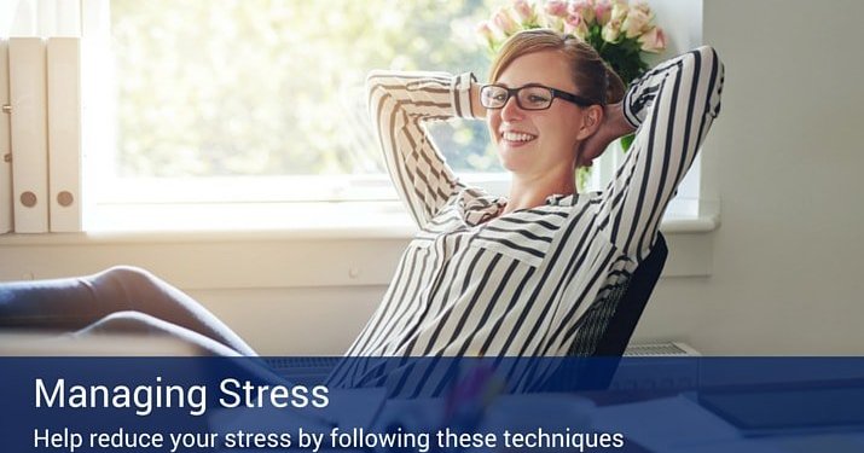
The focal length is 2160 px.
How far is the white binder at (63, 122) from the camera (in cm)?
372.9
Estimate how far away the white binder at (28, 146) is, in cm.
371.9
